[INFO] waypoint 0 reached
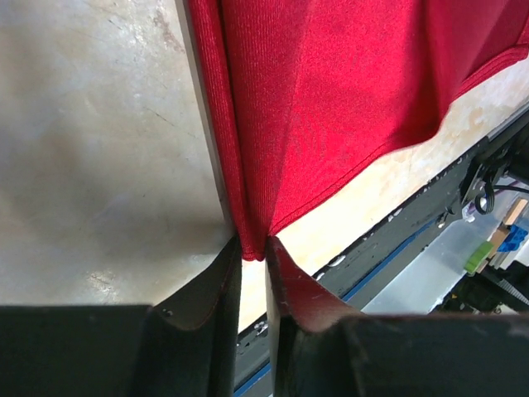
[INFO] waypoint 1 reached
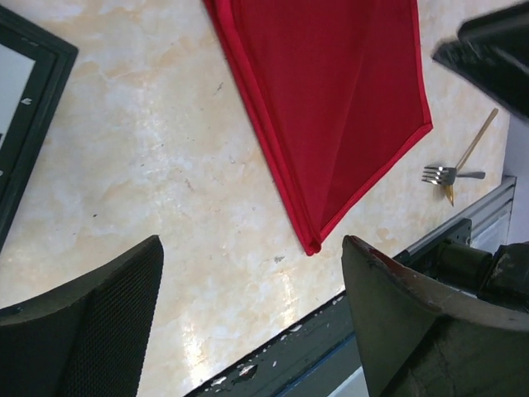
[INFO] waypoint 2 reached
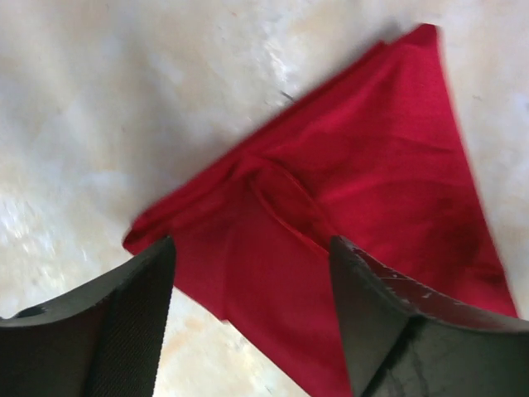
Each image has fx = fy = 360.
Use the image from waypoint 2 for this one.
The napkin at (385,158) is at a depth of 19 cm.
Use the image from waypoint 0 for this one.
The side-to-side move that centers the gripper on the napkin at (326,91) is 3 cm to the right.
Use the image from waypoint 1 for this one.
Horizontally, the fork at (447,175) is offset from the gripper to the right.
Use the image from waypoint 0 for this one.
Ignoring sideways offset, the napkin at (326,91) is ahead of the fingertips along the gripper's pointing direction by 4 cm.
